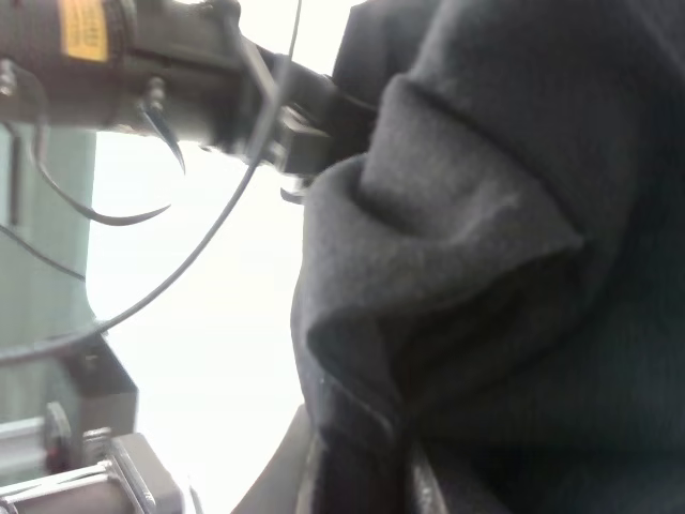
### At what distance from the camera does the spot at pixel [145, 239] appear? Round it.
It's about 63 centimeters away.

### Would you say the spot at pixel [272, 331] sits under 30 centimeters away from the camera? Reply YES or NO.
NO

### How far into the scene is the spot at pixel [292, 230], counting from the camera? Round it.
The camera is 43 centimeters from the spot at pixel [292, 230].

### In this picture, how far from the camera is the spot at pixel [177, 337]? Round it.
About 59 centimeters from the camera.

